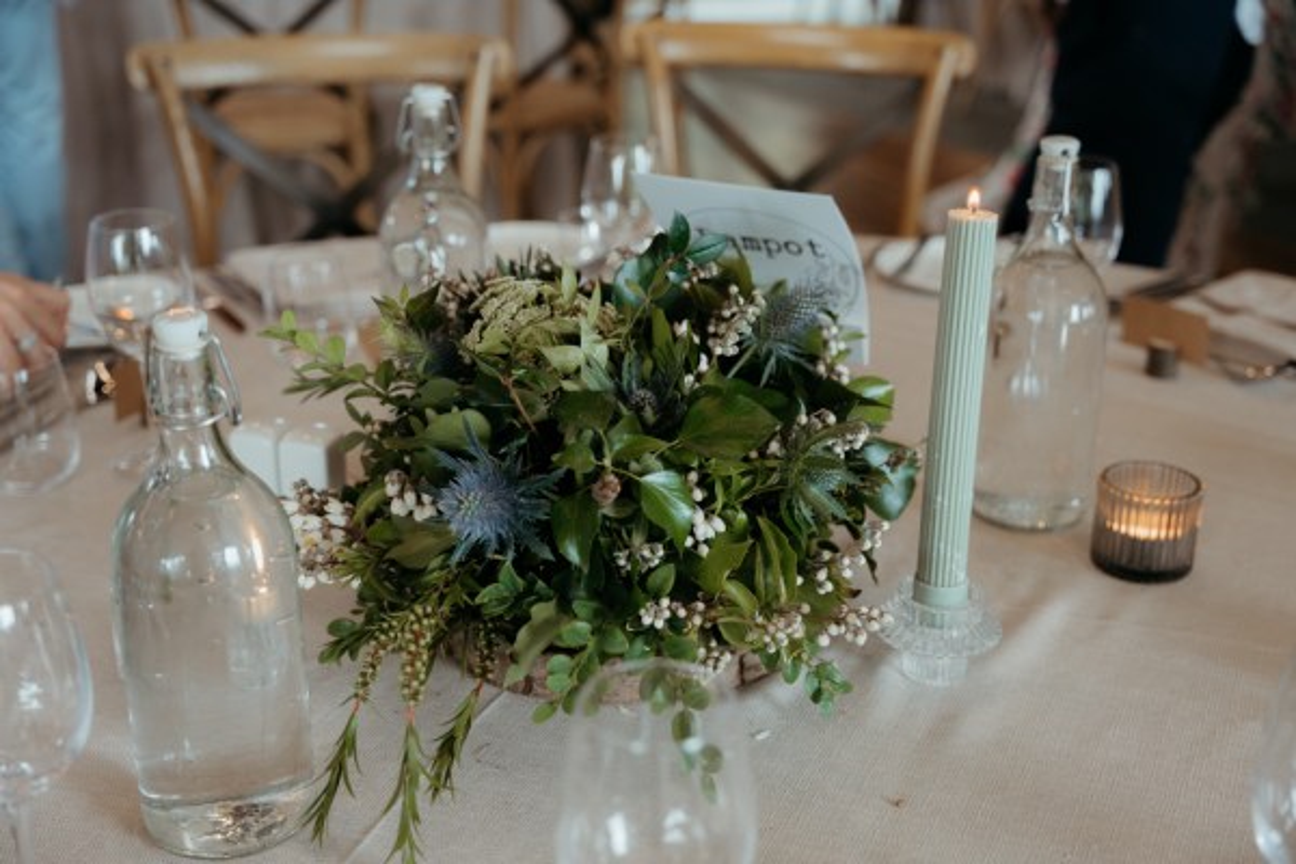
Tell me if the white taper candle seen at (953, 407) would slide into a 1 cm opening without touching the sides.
No.
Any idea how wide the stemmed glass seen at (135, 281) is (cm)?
I'd put it at 8 cm.
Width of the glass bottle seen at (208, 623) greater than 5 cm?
Yes.
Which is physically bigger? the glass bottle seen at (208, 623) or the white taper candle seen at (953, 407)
The glass bottle is the larger one.
